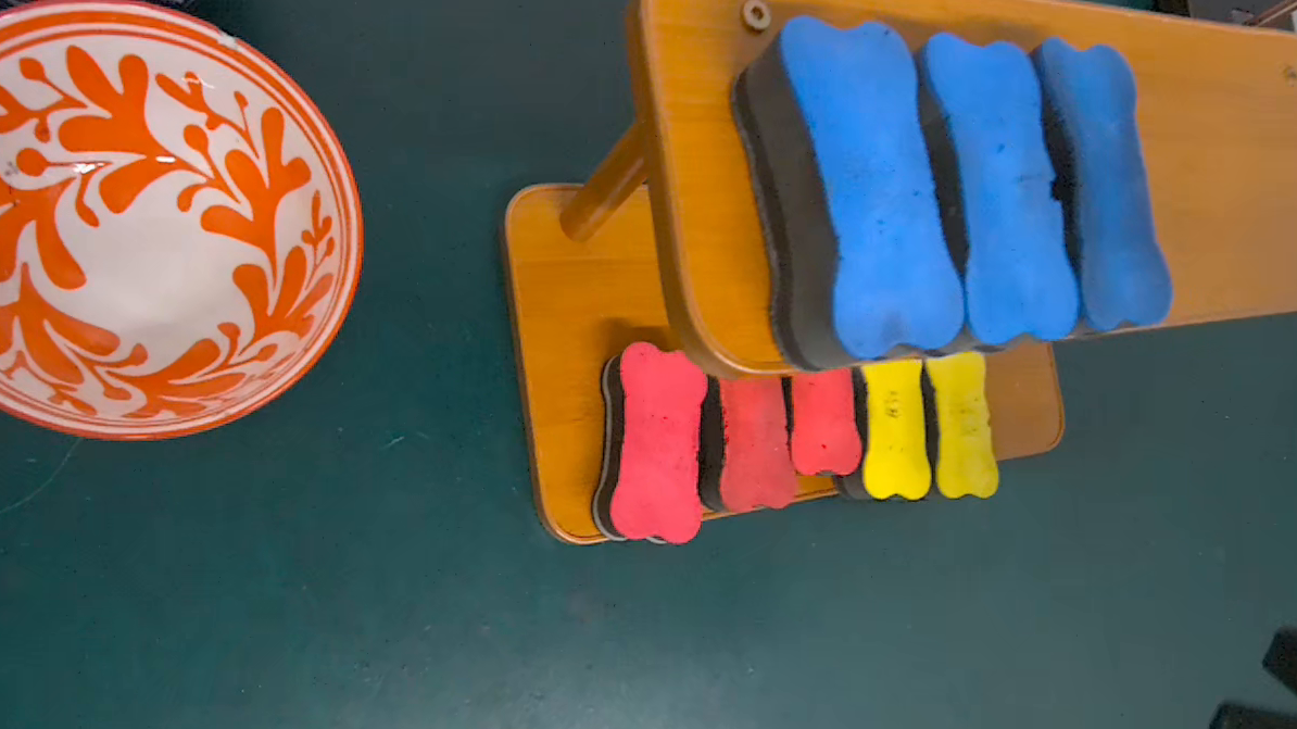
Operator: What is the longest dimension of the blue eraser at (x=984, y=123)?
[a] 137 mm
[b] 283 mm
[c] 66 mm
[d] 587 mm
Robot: c
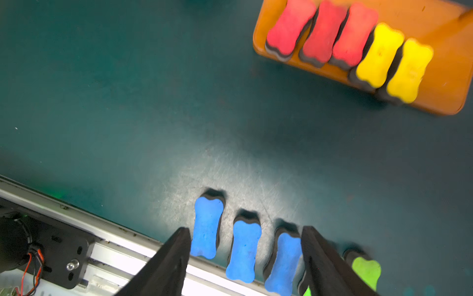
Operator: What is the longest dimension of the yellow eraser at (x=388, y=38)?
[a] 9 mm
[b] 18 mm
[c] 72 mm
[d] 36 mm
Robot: c
